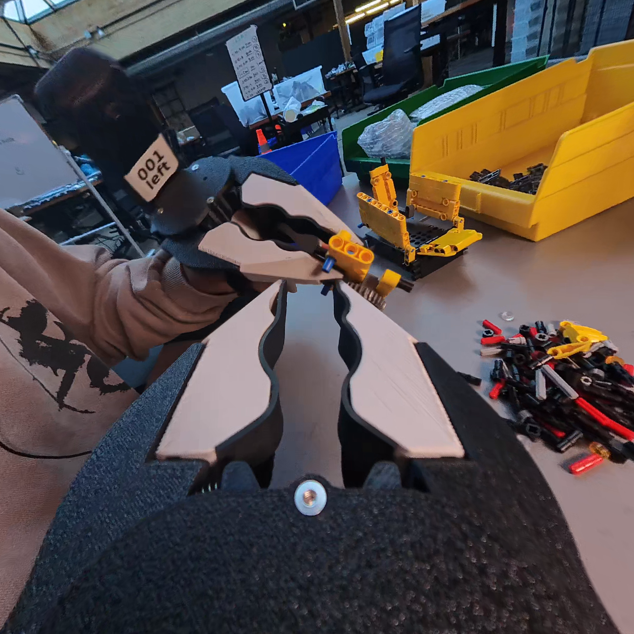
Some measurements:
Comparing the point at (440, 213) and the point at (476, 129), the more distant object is the point at (476, 129).
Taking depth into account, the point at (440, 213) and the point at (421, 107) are 16.4 inches apart.
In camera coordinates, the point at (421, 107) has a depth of 22.7 inches.
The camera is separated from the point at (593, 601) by 1.8 inches.
